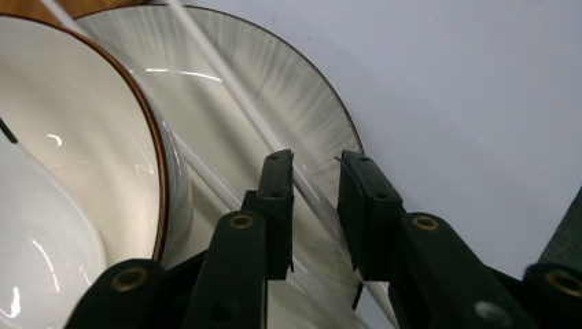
Input: At what distance from the camera does pixel [431, 113] appear (millimeters)? Digits only.
Output: 158
Input: I want to know how far pixel [26, 236] is from pixel [146, 32]. Give it in millimeters. Digits only.
Output: 97
Input: Is pixel [15, 183] out past 170 millimetres from the camera? (yes/no)
Output: no
